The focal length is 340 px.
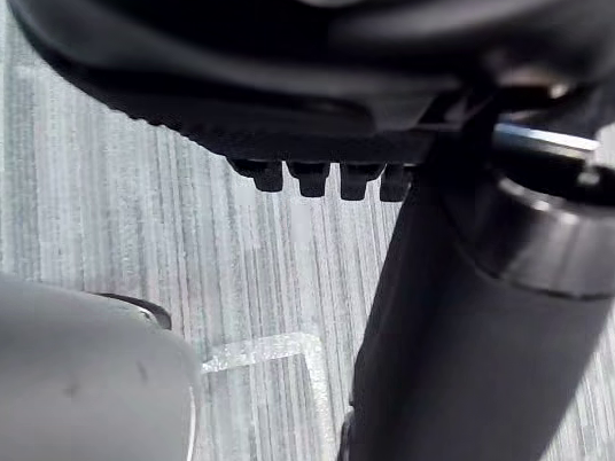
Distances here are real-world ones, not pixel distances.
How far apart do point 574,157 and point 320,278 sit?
0.615 m

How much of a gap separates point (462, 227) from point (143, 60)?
4.7cm

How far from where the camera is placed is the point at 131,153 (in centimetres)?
55.5

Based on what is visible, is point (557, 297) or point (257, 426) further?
point (257, 426)

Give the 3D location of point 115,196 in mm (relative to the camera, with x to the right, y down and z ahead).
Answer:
(-281, -49, 539)

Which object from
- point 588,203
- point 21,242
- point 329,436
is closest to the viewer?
point 588,203

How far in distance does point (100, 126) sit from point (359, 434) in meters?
0.606

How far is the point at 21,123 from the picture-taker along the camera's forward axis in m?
0.510

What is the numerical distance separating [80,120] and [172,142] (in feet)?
0.395

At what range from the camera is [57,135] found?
0.524 meters

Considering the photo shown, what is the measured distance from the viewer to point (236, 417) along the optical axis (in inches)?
22.09

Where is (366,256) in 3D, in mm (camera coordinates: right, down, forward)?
(122, 54, 703)

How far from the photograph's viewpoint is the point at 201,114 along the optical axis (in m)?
0.050

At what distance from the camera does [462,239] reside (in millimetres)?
44

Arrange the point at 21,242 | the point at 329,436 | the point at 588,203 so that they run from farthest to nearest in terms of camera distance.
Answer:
the point at 329,436 → the point at 21,242 → the point at 588,203

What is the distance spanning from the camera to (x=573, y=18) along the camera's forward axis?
0.052 meters

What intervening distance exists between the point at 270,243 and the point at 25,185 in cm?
34.3

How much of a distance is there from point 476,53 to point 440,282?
0.030 meters

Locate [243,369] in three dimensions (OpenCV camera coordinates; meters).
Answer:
(-0.105, 0.232, 0.576)

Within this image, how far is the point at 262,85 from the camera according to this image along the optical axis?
45 mm

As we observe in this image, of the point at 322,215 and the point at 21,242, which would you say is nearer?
the point at 21,242

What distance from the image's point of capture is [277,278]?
61.8cm

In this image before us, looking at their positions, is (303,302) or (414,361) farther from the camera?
(303,302)
